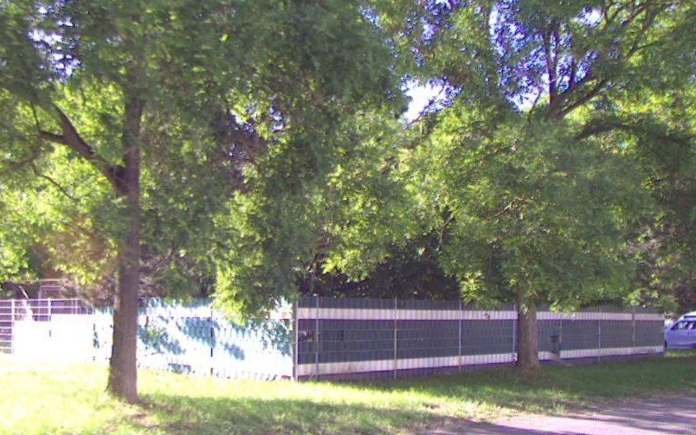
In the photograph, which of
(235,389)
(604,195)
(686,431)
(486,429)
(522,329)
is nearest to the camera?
(486,429)

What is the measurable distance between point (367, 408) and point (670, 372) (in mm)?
10334

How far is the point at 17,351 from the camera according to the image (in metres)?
24.0

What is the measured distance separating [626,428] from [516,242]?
2885mm

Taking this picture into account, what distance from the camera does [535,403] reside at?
12687 mm

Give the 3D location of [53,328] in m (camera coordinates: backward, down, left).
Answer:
(-22.49, 2.88, 8.05)

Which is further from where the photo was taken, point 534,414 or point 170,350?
point 170,350

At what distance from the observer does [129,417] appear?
8825 mm

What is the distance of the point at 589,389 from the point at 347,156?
6.77 metres

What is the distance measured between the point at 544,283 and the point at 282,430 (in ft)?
16.7

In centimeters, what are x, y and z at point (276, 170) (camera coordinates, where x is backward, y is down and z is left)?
(-832, -43, 70)

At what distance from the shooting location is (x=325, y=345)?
16.2 meters

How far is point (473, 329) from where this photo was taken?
798 inches

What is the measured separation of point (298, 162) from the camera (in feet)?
26.9

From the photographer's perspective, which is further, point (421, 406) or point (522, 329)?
point (522, 329)

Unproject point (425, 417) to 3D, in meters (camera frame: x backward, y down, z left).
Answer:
(-10.54, 2.33, -0.92)

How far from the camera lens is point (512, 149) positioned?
40.7 ft

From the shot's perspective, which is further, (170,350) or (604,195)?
(170,350)

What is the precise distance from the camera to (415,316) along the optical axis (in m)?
18.5

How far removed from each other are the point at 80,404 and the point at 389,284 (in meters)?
9.73

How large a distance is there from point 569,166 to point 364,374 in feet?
21.3

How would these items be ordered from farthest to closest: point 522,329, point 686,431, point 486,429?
point 522,329
point 686,431
point 486,429

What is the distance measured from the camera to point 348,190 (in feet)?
36.1
